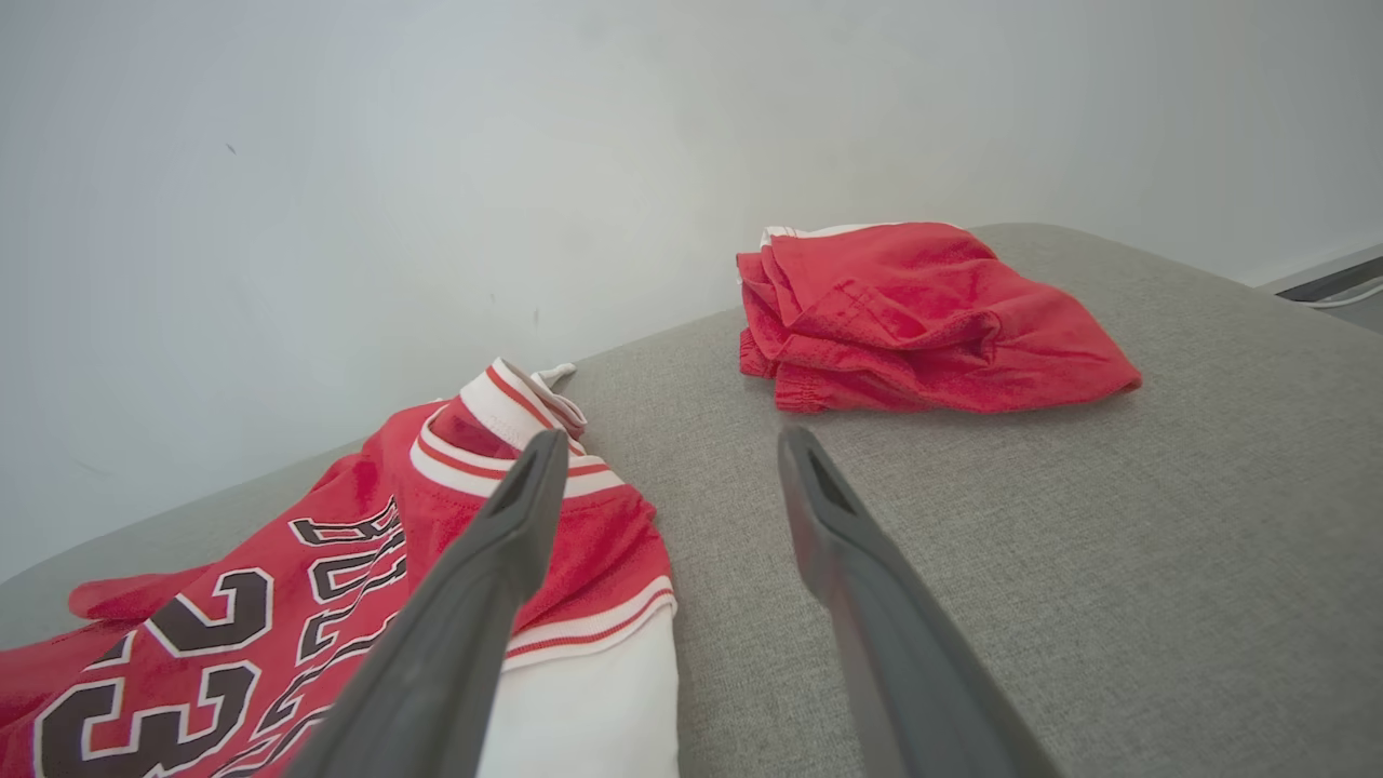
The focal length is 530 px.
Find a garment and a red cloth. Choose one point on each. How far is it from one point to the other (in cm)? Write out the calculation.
Garment: pixel (185, 689), depth: about 20.3 cm
Red cloth: pixel (900, 325), depth: about 21.9 cm
Gap across the image: about 32.9 cm
Depth gap = 21.9 - 20.3 = 1.6 cm
Straight-line distance = sqrt(gap across the image^2 + depth gap^2) = sqrt(32.9^2 + 1.6^2) = 32.9 cm
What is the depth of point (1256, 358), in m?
0.21
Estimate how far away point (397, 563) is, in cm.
23.5
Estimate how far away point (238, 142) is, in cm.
43.7
